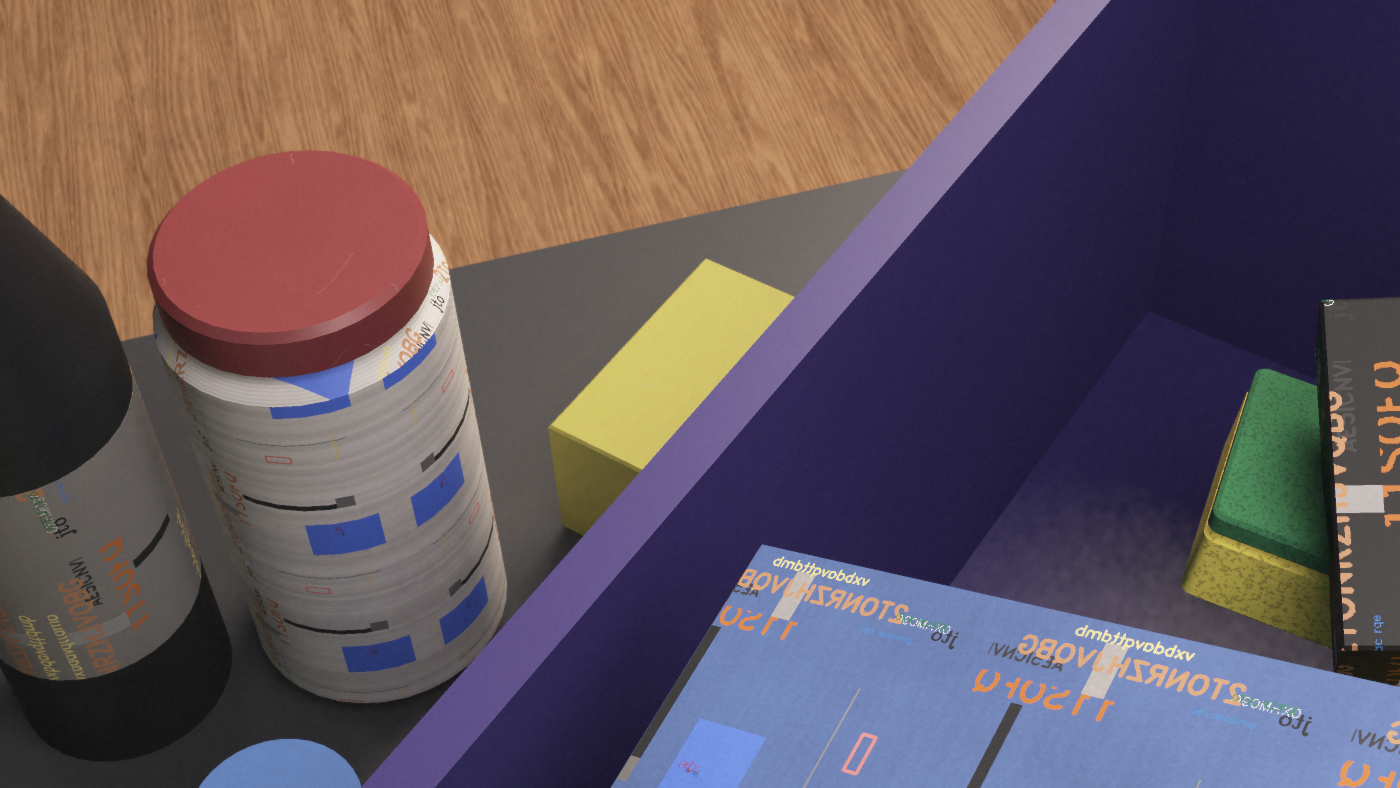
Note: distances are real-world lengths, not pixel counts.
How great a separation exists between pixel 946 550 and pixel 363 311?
190 millimetres

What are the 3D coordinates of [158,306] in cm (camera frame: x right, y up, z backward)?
(-12.7, 2.1, -47.6)

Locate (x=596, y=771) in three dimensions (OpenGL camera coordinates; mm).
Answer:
(-21, -78, -415)

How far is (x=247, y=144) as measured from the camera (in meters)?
1.67

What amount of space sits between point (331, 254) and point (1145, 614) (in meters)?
0.26

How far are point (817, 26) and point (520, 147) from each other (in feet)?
0.94

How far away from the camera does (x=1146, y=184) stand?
59.4 cm

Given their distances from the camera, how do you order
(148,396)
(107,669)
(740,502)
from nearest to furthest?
(740,502) → (107,669) → (148,396)

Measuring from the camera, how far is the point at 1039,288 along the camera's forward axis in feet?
1.78

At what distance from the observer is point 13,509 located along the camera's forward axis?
481 millimetres

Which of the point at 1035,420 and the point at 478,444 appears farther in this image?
the point at 1035,420

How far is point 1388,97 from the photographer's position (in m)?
0.55

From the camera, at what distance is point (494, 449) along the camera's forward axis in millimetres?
633

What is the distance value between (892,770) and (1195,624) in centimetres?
27.2

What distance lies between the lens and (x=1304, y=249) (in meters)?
0.60

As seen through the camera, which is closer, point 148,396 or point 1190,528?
point 1190,528

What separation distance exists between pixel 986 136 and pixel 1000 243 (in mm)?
42

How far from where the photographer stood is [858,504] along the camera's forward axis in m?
0.49

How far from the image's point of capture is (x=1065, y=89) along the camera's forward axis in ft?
1.63

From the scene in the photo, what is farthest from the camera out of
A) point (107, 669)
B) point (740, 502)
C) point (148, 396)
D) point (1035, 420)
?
point (148, 396)

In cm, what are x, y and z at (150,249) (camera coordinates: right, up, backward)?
(-13.1, 3.5, -48.4)

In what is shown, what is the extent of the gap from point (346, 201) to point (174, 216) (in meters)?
0.04

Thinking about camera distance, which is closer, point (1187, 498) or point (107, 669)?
point (107, 669)
